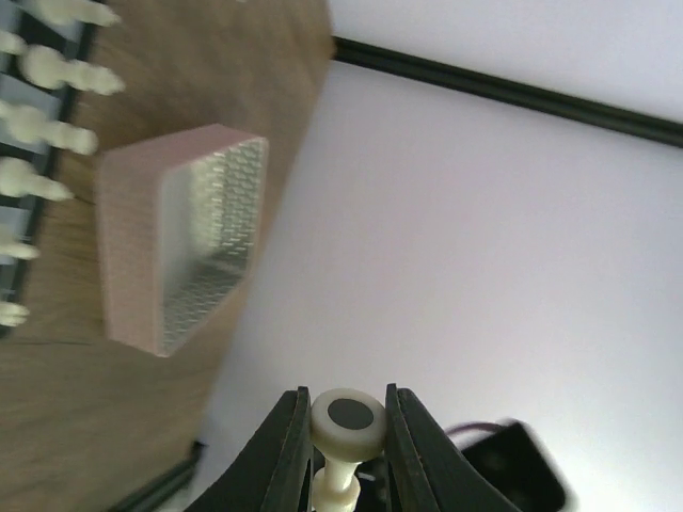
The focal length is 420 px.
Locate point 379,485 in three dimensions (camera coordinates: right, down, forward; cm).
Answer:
(1.6, 11.0, 20.1)

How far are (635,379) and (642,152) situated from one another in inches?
14.73

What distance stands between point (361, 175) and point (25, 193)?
21.99 inches

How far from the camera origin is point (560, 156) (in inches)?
27.89

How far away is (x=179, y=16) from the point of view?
0.323 metres

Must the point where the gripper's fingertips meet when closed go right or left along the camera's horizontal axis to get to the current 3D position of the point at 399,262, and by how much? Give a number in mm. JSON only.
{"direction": "right", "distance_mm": 90}

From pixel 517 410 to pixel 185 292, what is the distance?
532mm

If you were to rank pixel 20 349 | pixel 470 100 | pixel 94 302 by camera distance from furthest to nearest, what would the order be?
pixel 470 100
pixel 94 302
pixel 20 349

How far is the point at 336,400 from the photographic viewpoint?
8.7cm

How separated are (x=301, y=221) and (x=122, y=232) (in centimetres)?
43.3

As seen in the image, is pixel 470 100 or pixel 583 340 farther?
pixel 470 100

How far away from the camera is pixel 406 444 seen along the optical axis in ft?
0.231

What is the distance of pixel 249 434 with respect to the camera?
0.688 metres

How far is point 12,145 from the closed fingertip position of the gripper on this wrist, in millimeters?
225

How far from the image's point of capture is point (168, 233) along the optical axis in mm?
394

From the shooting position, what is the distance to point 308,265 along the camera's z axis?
28.19 inches

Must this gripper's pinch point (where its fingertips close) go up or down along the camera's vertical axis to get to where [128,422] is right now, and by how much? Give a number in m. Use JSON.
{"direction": "down", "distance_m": 0.136}

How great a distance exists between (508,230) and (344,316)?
0.311 metres

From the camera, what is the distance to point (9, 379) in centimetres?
27.2

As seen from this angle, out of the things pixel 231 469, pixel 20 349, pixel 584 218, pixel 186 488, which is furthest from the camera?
pixel 584 218

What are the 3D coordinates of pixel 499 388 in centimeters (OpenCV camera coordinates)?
(24.7, 20.7, 66.6)

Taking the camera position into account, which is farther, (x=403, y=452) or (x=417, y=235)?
(x=417, y=235)

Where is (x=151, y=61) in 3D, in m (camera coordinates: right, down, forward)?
(-0.145, -0.148, 0.308)

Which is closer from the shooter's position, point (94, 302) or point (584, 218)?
point (94, 302)

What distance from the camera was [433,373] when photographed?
0.679m

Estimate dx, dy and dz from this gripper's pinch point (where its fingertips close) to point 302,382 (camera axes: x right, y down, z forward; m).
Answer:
(-0.072, 0.169, 0.597)

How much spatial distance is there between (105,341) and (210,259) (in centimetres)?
16.5
